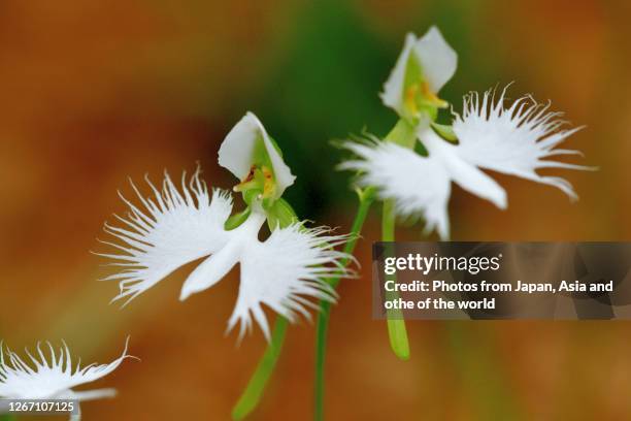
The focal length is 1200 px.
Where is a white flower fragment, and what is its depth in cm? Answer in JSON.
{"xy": [224, 250], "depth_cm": 14.5}
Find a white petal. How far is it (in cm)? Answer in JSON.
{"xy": [167, 233], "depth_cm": 15.0}
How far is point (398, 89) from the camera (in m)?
0.140
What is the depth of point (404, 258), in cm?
14.5
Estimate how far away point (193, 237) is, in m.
0.148
